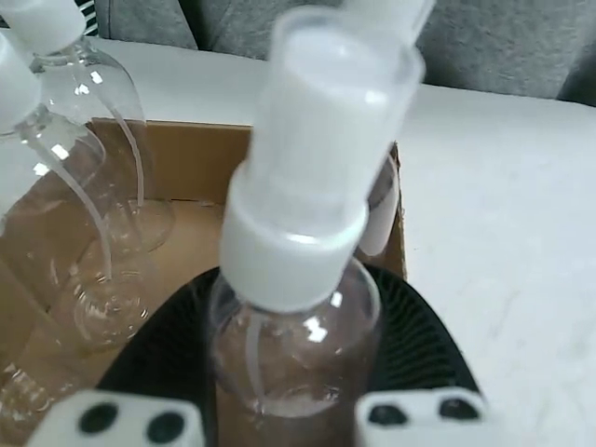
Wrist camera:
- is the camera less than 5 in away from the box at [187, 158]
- No.
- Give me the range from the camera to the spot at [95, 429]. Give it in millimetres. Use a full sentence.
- Looking through the camera, the spot at [95, 429] is about 74 mm away.
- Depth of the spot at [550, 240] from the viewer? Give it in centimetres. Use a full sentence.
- Measured from the camera, the spot at [550, 240] is 24.8 cm away.
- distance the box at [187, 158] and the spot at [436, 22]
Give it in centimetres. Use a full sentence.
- The distance of the box at [187, 158] from the spot at [436, 22] is about 20.8 cm.
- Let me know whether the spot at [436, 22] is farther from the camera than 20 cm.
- Yes.
